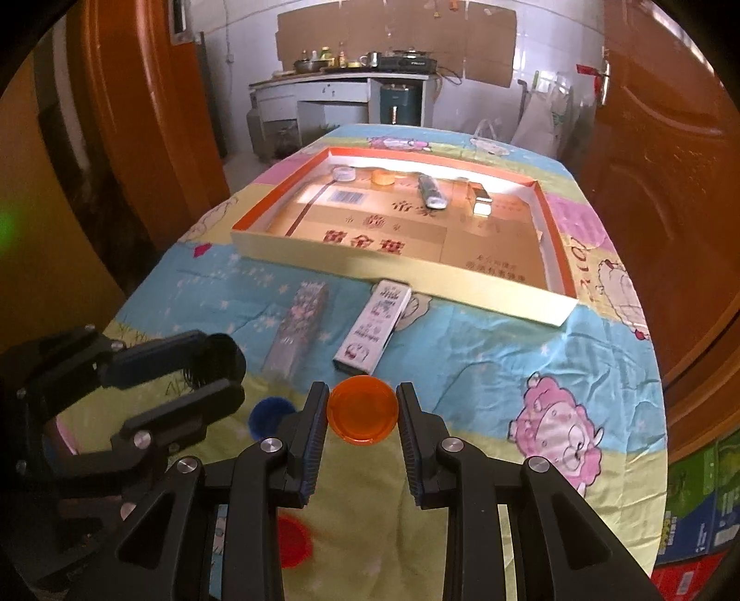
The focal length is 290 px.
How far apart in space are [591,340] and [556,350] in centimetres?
4.5

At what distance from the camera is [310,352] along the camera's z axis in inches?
7.40

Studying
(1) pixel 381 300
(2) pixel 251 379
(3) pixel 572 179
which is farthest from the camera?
(3) pixel 572 179

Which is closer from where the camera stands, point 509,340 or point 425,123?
point 509,340

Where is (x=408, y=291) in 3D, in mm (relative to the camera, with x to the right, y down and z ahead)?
(31, -18, 207)

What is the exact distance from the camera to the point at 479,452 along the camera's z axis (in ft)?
0.24

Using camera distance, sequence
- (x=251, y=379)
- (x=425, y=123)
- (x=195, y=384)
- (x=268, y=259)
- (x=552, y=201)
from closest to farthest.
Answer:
1. (x=195, y=384)
2. (x=251, y=379)
3. (x=268, y=259)
4. (x=552, y=201)
5. (x=425, y=123)

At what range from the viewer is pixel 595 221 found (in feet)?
1.01

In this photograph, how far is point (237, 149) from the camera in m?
2.30

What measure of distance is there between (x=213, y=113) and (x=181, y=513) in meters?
3.07

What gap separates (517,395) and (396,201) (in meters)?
0.23

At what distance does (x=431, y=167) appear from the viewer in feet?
1.12

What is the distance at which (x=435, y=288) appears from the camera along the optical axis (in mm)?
208

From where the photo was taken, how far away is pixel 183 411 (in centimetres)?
8.6

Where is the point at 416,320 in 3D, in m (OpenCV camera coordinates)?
(0.036, 0.003, 0.199)

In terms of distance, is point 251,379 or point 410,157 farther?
point 410,157

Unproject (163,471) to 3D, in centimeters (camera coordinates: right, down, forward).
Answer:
(-7.3, 5.6, 7.3)

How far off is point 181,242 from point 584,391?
423 mm

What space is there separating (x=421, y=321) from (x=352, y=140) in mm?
458

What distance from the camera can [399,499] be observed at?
0.423 feet

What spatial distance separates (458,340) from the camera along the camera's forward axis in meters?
0.19
